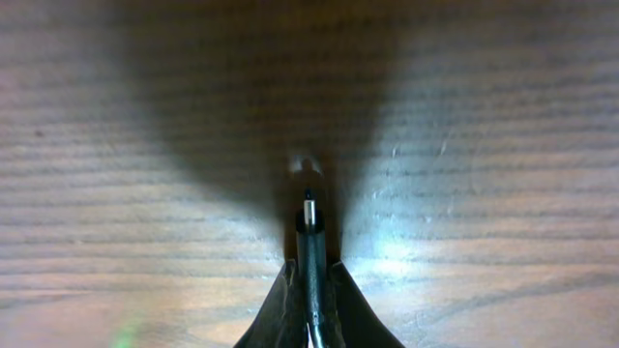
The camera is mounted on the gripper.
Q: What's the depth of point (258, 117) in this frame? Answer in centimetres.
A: around 6.2 cm
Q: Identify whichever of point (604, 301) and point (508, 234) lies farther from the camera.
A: point (604, 301)
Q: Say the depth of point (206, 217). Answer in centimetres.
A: around 8.2 cm
